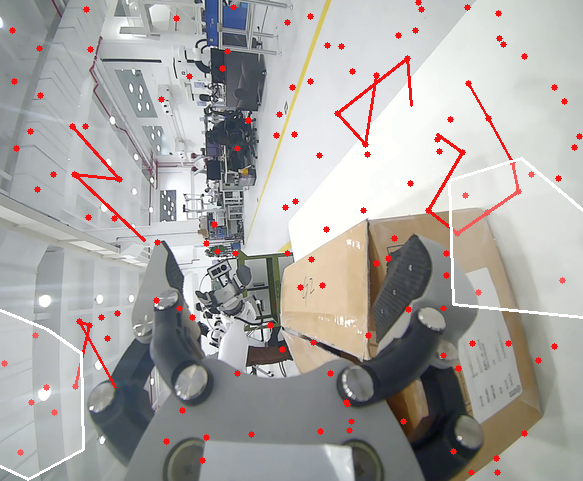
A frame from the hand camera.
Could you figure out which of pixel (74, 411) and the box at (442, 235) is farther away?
pixel (74, 411)
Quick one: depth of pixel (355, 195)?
0.49 m
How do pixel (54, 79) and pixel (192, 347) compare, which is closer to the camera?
pixel (192, 347)
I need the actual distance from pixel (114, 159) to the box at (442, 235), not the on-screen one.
6.87 m
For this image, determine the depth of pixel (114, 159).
5.00 m
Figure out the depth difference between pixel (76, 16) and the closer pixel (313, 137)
1.11 m
